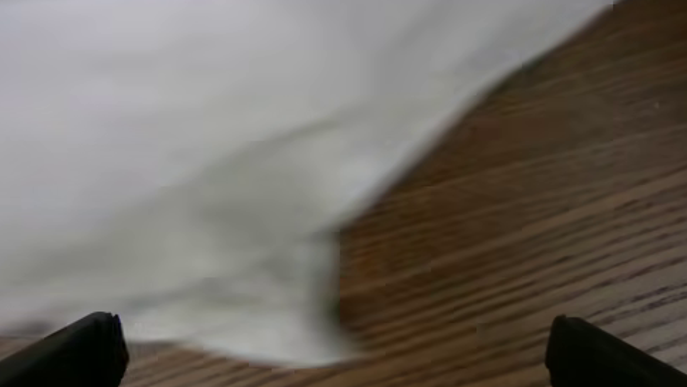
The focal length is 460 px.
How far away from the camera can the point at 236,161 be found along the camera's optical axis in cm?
17.9

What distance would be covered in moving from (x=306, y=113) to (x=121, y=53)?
7.8cm

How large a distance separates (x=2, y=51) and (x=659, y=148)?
26.1cm

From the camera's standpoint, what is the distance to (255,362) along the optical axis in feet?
0.59

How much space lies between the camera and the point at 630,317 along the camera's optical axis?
175 mm

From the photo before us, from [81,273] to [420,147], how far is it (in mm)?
142

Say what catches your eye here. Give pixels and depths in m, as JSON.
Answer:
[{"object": "white cloth", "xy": [171, 100], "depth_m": 0.179}]

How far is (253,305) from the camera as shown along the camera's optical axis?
18.0 cm

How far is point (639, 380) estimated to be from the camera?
0.07 metres

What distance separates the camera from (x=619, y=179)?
17.4 centimetres

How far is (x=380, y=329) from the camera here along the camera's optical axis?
0.18 m

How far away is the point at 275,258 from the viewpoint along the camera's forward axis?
0.18m

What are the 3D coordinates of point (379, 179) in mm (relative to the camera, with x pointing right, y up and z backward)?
(14, 5, -177)

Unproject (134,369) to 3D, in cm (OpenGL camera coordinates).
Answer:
(-8.2, -6.9, -18.2)
